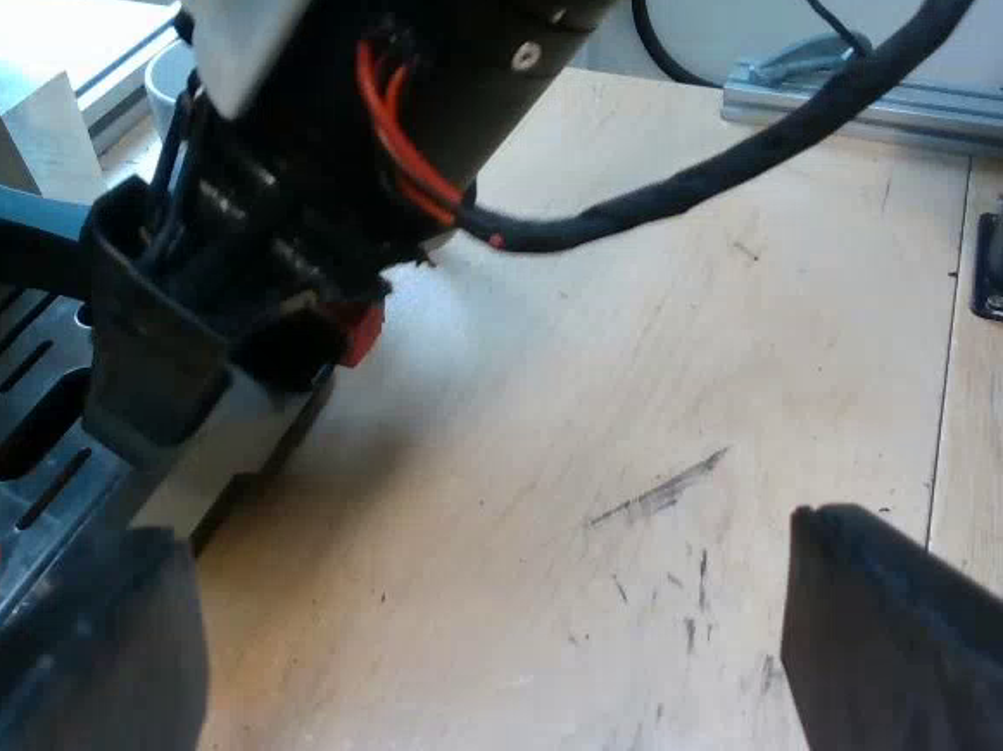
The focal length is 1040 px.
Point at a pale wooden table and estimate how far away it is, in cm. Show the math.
Position in the image: (622, 370)
Opposite edges: (304, 443), (938, 443)
Size in the image = 938 − 304 = 634 px
Physical size ≈ 25.4 cm
Distance from the camera = focal length × physical size / size in the image = 1040 × 25.4 / 634 = 41.7 cm
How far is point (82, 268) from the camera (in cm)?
27.0
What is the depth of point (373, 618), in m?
0.369
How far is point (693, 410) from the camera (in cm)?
43.6
